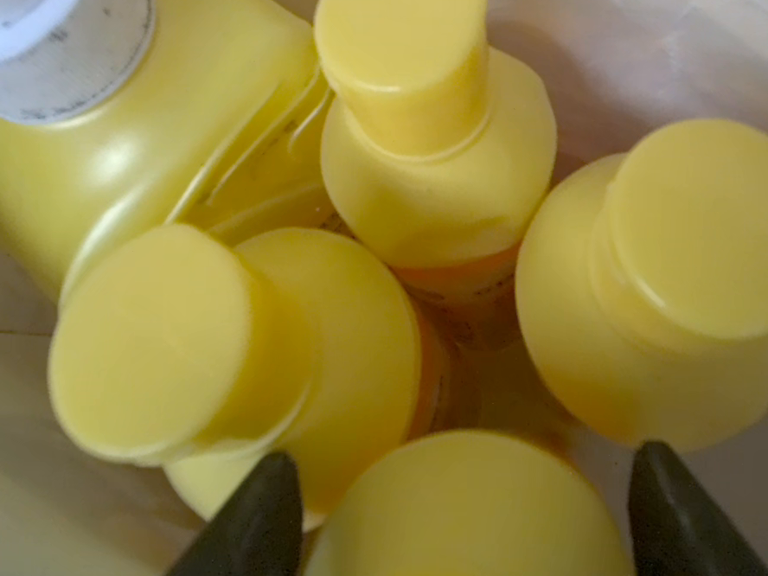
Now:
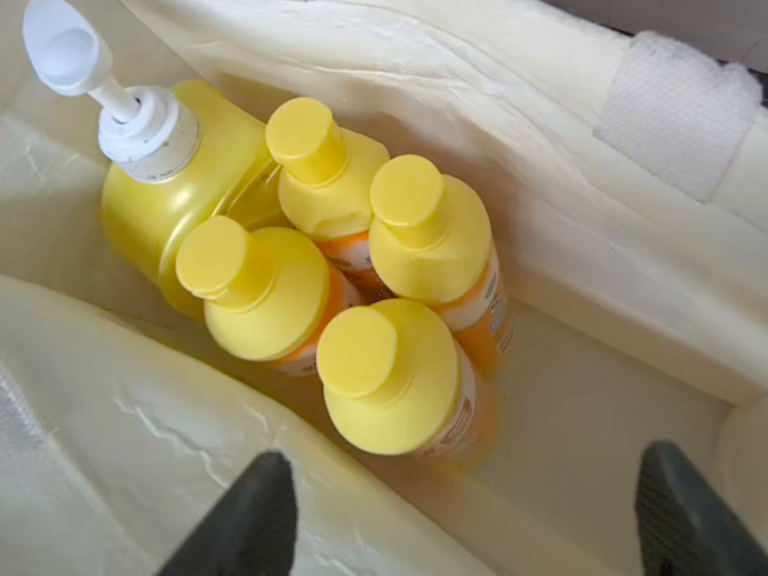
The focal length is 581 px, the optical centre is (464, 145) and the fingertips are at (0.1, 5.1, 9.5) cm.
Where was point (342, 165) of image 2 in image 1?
[479, 119]
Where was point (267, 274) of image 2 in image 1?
[296, 376]
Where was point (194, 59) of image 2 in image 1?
out of view
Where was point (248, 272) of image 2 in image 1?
[251, 381]
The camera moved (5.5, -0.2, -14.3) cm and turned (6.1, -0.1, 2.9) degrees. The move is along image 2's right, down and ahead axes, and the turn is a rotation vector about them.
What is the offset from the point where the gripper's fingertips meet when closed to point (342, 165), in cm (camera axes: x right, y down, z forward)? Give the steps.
Match in image 1: (479, 119)
Lens distortion: small
With the camera's turn undone = (479, 119) rotated by (-6.1, 0.1, -2.9) degrees = (480, 180)
Disparity in x = 480 − 342 = 138 px
Pixels from centre = 480 − 464 = 16 px
Depth = (focal length × move right − pixels from centre × move ahead) / disparity = (581 × 5.5 − 16 × (-14.3)) / 138 = (3195.5 − (-228.8)) / 138 = 3424.3 / 138 = 24.8 cm
Right of the camera = (x − centre x) × depth / focal length = (342 − 464) × 24.8 / 581 = -5.2 cm
Down from the camera = (y − centre y) × depth / focal length = (165 − 145) × 24.8 / 581 = 0.9 cm
Offset = (right, down, depth) − fingertips = (-5.2, 0.9, 24.8) − (0.1, 5.1, 9.5) = (-5.3, -4.2, 15.3) cm
Between the fingers? no
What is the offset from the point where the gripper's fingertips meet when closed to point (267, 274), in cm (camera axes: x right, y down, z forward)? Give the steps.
Match in image 1: (296, 376)
Lens distortion: small
With the camera's turn undone = (296, 376) rotated by (-6.1, 0.1, -2.9) degrees = (303, 460)
Disparity in y = 460 − 274 = 186 px
Pixels from centre = 460 − 145 = 315 px
Depth = (focal length × move down − pixels from centre × move ahead) / disparity = (581 × (-0.2) − 315 × (-14.3)) / 186 = (-116.2 − (-4504.5)) / 186 = 4388.3 / 186 = 23.6 cm
Right of the camera ≈ -8.0 cm
Down from the camera ≈ 4.9 cm
Offset = (right, down, depth) − fingertips = (-8.0, 4.9, 23.6) − (0.1, 5.1, 9.5) = (-8.1, -0.2, 14.1) cm
Between the fingers? no
